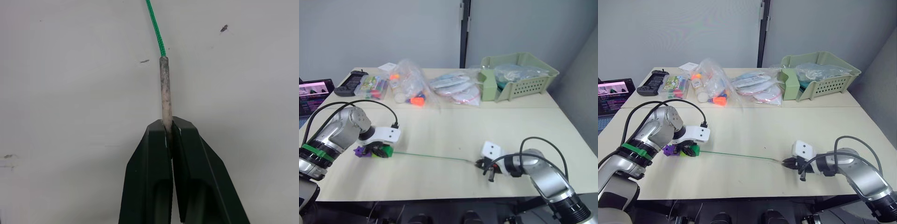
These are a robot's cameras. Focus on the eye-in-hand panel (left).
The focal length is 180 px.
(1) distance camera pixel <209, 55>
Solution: 116 millimeters.
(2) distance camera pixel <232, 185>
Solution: 60 millimeters.
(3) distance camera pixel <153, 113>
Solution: 103 millimeters.
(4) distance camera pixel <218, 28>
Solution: 123 millimeters.
